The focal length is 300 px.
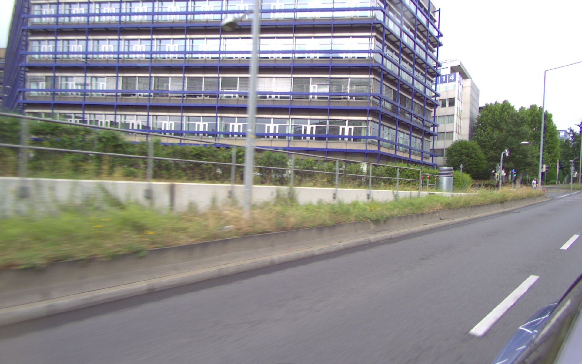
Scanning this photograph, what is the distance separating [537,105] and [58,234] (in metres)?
80.3

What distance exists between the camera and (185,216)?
6024 mm

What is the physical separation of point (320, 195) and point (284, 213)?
2.86 meters

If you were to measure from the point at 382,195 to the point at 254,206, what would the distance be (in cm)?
652

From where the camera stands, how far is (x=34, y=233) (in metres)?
4.31

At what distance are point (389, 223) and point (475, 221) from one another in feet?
16.1

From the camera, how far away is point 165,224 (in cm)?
549

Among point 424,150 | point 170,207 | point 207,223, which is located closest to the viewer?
point 207,223

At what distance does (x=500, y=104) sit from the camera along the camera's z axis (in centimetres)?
6320

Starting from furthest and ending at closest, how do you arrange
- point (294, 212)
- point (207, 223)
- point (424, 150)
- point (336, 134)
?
point (424, 150) > point (336, 134) > point (294, 212) > point (207, 223)

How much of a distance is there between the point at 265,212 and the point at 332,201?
338 cm

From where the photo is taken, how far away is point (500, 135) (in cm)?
5431

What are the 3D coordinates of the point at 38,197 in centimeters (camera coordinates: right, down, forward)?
(-433, 31, 524)

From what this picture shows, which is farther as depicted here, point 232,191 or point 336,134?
point 336,134

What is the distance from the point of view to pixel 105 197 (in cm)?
585

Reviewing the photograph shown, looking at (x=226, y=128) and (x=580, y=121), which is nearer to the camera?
(x=226, y=128)

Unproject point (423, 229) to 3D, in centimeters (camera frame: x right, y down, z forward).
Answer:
(415, 149, 919)

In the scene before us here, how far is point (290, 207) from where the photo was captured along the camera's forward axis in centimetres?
737

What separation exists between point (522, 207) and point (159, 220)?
1930 cm

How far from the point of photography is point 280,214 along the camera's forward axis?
278 inches

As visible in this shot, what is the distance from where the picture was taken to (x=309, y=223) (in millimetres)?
6896

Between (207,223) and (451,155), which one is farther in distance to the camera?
(451,155)

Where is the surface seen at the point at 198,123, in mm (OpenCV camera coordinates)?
(-8896, -5357, 30151)
